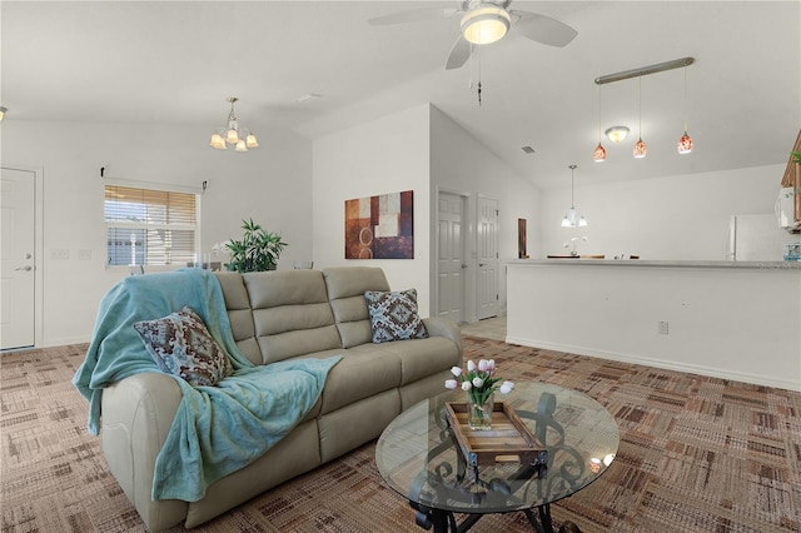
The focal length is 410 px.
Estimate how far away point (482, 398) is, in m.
1.594
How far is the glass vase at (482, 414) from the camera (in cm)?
159.7
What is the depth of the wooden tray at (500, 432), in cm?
149.1
